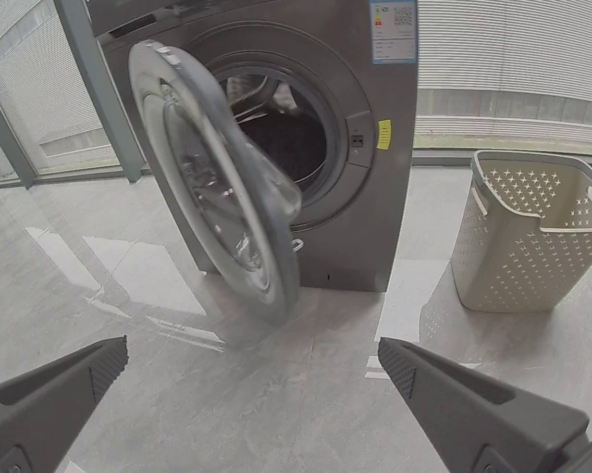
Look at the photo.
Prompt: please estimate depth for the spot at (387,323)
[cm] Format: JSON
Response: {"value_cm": 70.5}

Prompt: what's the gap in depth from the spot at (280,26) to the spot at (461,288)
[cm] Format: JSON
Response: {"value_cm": 36.5}

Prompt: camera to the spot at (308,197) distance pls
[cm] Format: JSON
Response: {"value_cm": 57.6}

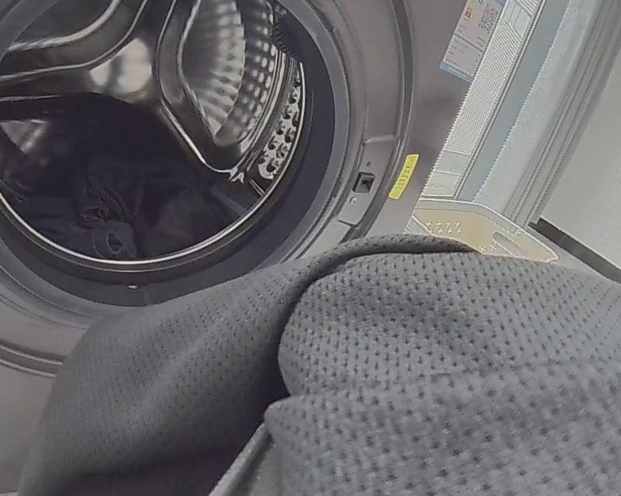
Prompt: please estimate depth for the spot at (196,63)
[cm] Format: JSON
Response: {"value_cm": 50.6}

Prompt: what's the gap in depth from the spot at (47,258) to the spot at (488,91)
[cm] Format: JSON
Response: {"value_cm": 141.4}

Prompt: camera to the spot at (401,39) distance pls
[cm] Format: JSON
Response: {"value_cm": 31.3}

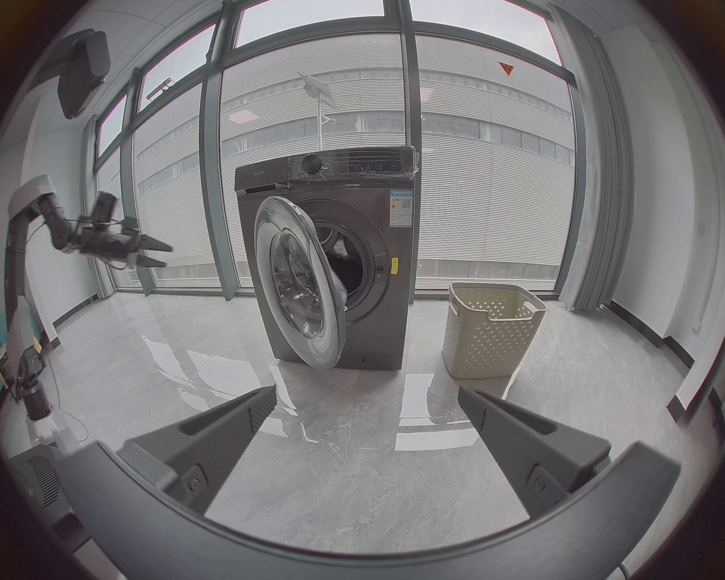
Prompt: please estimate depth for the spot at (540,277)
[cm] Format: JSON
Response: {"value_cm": 132.5}

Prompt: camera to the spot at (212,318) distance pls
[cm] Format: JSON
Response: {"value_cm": 120.2}

